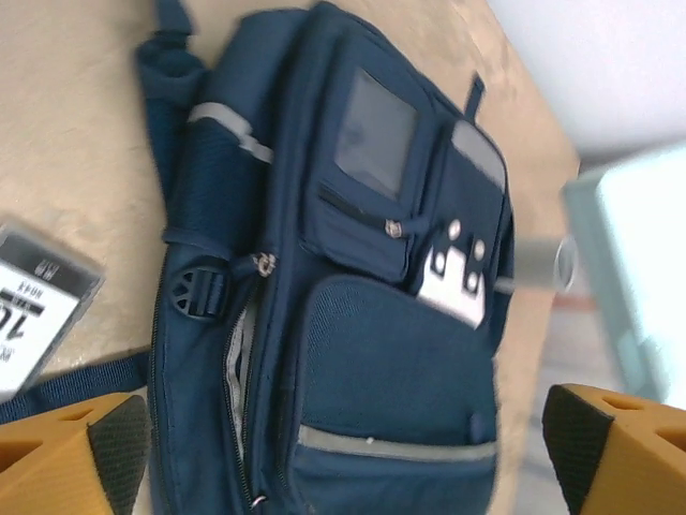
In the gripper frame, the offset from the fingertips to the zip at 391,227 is 4 centimetres to the right, 5 centimetres down and 24 centimetres forward.
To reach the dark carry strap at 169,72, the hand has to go left.
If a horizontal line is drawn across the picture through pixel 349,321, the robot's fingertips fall below it.
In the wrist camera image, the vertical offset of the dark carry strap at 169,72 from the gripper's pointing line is 6 centimetres up.
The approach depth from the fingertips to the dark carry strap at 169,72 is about 20 centimetres.
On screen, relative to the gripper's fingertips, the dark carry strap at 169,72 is higher.
